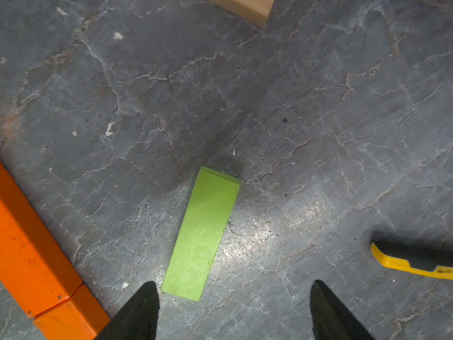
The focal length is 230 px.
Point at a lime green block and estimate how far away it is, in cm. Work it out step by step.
Position in the image: (217, 187)
Edges: (178, 296), (221, 172)
Size in pixels = sqrt((221 - 178)^2 + (296 - 172)^2) = 131 px
Actual size ≈ 7.7 cm
Distance from the camera = focal length * actual size / size in pixels = 230 * 7.7 / 131 = 13.5 cm
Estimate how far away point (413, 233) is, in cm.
15.3
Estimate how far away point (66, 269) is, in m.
0.145
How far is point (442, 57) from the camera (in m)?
0.132
